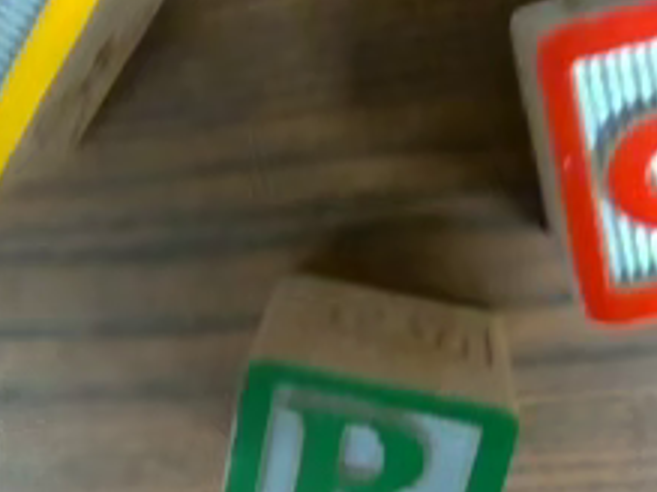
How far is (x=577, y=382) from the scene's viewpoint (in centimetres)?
13.4

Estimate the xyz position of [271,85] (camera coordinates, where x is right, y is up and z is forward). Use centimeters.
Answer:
(-0.8, 2.0, 12.6)

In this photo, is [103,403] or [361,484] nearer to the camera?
[361,484]

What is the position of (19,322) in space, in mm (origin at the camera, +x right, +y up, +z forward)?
(-45, -11, 139)

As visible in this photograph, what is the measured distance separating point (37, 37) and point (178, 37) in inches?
1.24

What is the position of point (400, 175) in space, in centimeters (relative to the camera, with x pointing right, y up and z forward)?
(0.9, 0.9, 12.8)

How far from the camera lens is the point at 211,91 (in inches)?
5.01

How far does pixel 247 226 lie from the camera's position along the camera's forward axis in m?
0.132

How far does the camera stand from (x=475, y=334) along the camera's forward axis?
0.403 feet

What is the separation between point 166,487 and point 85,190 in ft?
0.153

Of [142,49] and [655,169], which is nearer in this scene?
[655,169]

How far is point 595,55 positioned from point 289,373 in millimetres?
43

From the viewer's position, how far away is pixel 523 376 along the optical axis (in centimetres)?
13.5

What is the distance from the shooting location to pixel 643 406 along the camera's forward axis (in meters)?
0.134

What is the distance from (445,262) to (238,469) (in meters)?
0.041

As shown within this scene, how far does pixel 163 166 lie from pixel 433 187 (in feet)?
0.117

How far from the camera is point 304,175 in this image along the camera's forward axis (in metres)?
0.129

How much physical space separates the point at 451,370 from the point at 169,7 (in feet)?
0.188

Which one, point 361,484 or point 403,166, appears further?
point 403,166

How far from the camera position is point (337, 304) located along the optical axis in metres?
0.125

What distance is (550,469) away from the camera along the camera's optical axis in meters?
0.138
